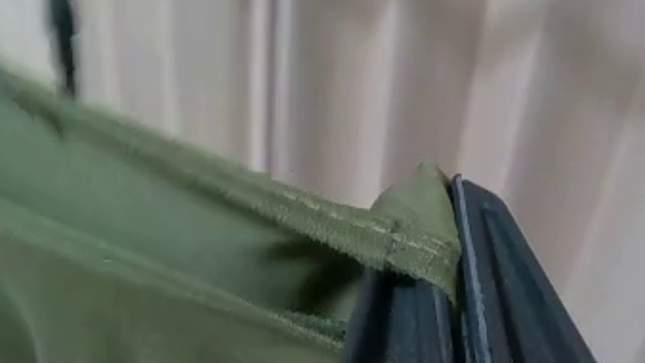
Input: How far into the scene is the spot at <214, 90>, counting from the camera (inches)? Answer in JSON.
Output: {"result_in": 36.6}
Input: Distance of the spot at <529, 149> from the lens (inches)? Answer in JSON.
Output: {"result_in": 28.6}
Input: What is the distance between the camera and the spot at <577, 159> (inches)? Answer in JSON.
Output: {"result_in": 27.3}
